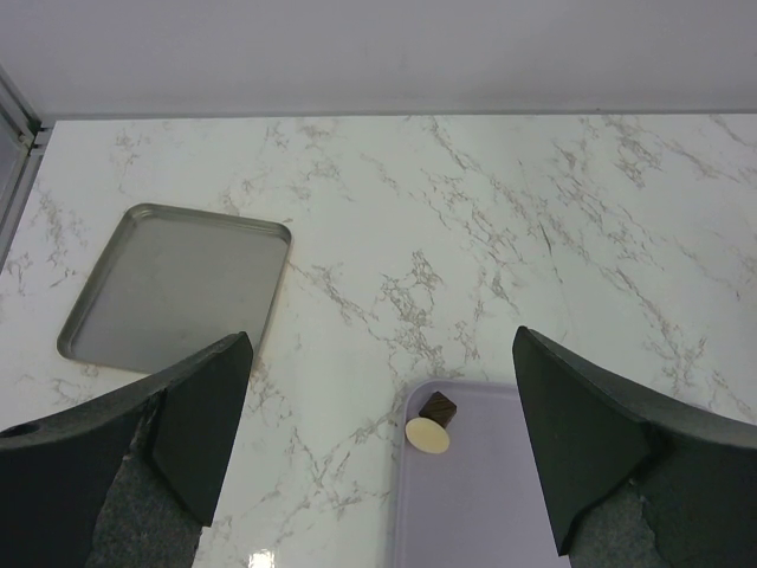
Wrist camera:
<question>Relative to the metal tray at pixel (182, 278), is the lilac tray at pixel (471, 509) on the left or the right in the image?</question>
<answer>right</answer>
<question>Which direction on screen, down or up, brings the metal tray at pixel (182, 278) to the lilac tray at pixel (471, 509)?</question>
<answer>down</answer>
